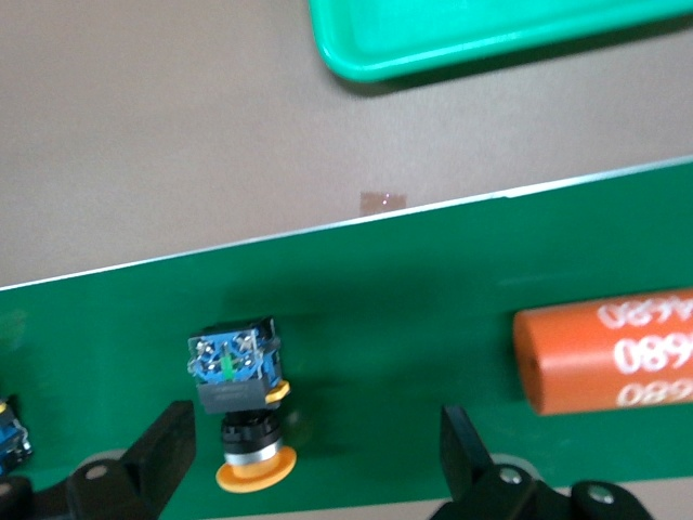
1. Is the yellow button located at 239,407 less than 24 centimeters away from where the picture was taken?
Yep
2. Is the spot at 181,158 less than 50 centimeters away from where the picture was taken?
Yep
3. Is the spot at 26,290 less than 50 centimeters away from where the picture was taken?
Yep
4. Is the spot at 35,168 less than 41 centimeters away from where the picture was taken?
Yep
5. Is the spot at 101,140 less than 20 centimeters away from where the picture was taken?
Nope
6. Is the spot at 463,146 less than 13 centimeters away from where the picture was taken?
Nope
